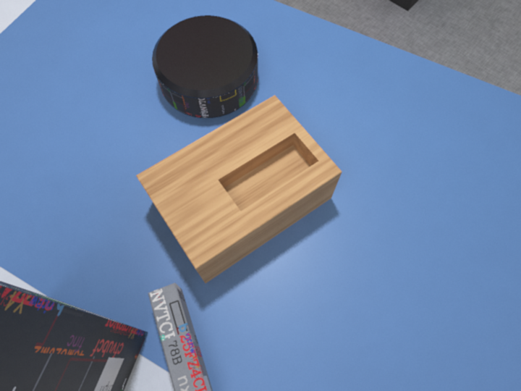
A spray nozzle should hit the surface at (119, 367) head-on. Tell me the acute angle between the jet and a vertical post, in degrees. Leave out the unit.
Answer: 90
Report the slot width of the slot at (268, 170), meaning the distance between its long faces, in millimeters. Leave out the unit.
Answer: 27
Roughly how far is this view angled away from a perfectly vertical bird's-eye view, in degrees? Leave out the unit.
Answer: 24
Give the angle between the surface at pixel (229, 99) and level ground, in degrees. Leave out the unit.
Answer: 90
